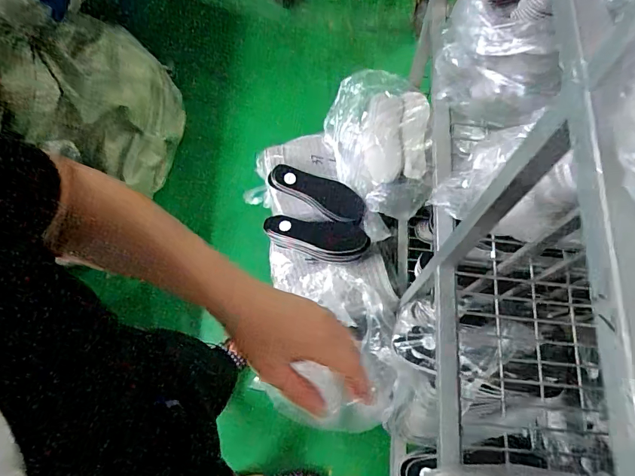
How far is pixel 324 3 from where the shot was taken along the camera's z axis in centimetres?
154.1

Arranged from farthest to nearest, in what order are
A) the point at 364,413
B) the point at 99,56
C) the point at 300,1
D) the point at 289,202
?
the point at 300,1
the point at 99,56
the point at 289,202
the point at 364,413

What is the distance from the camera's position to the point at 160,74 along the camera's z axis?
4.409 feet

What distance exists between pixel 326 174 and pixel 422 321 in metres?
0.464

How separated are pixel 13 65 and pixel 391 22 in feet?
3.888

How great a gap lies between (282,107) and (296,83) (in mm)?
125

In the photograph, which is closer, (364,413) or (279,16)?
(364,413)

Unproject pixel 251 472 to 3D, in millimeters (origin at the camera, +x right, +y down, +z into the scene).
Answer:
(-166, 593, 1082)

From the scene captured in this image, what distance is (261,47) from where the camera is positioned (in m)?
1.695

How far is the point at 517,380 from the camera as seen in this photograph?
73.2 cm

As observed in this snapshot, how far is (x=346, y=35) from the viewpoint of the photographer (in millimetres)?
1544

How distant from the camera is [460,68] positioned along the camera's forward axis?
676 millimetres

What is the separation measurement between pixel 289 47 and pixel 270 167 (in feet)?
2.616

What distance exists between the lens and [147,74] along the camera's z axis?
4.229 feet

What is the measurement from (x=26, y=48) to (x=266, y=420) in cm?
115.7

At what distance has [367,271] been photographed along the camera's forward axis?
98.9cm

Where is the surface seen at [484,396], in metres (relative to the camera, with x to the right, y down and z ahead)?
(0.295, 0.279, 0.754)

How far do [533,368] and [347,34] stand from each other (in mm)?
1283

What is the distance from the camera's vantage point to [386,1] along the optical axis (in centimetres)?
147.5

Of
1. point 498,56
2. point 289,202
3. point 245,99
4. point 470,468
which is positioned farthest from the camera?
point 245,99

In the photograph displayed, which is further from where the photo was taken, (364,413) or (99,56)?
(99,56)

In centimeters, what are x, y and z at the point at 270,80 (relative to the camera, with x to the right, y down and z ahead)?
(-18.9, -64.0, 173.4)
